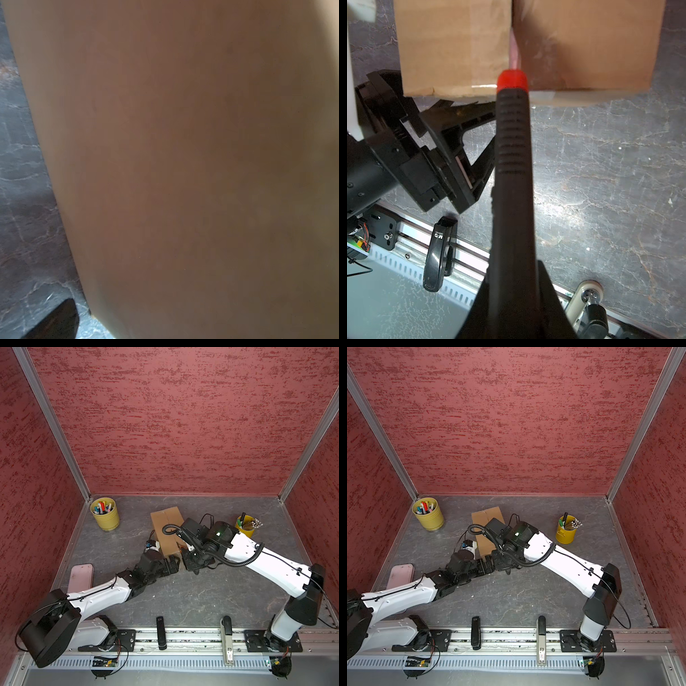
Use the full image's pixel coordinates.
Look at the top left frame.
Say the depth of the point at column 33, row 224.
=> Around 14.5 cm.
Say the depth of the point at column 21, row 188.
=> Around 14.7 cm.
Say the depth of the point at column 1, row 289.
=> Around 13.1 cm.
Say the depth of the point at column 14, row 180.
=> Around 14.6 cm.
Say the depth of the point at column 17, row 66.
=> Around 16.2 cm.
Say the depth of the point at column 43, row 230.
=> Around 14.7 cm.
